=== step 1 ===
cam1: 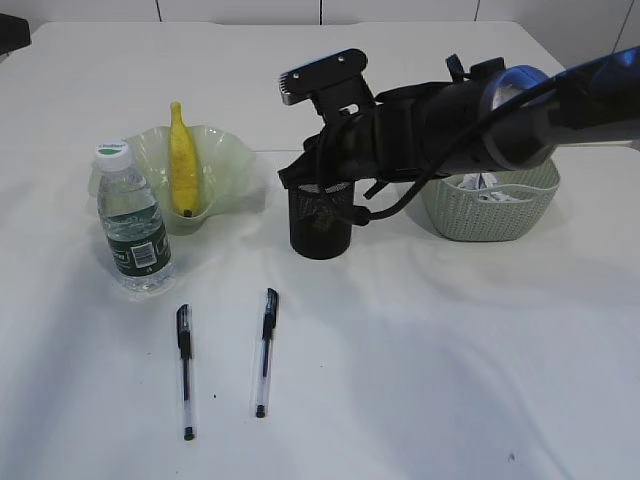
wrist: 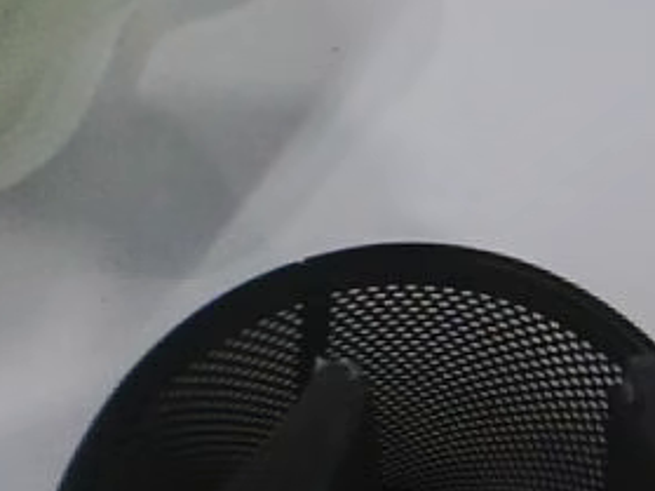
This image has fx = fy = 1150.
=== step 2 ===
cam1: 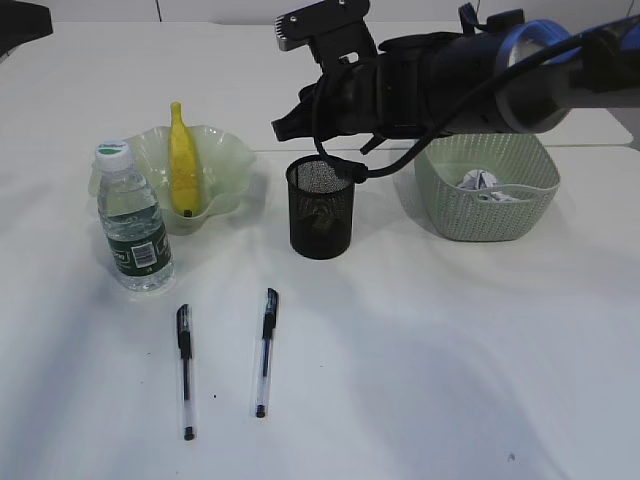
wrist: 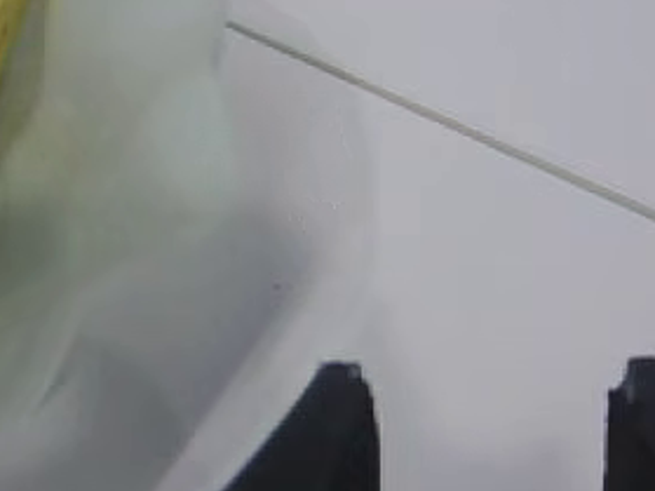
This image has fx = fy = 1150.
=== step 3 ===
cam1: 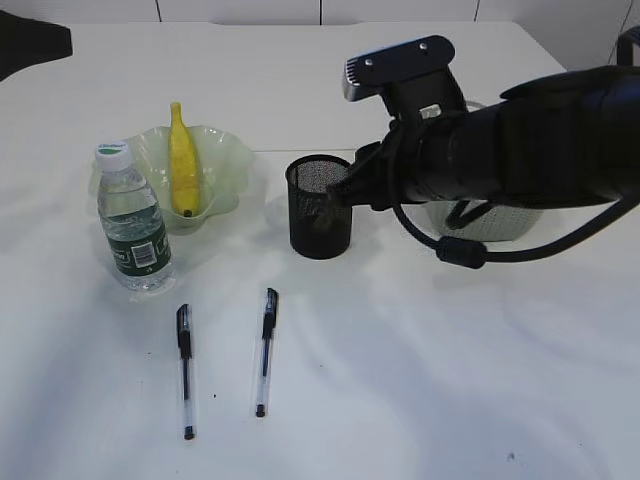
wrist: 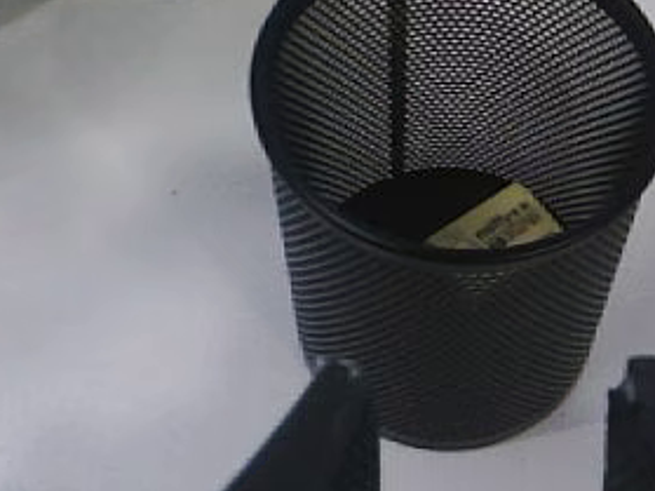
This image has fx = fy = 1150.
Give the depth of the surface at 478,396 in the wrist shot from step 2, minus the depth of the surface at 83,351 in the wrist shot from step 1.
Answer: 67 mm
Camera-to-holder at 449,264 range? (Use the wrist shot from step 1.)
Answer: 155 mm
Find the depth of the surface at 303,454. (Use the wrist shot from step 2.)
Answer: 99 mm
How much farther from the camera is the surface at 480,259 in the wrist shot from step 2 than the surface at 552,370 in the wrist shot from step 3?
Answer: 83 mm
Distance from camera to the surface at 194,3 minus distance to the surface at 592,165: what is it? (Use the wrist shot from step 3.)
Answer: 97 mm
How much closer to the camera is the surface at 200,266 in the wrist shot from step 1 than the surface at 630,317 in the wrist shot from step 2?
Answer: 74 mm
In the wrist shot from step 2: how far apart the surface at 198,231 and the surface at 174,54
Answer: 53 mm
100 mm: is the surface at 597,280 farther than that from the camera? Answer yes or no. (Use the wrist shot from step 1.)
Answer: yes
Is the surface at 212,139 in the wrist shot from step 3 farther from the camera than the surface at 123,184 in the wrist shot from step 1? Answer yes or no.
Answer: yes
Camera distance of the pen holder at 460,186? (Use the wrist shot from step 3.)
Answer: 321 mm
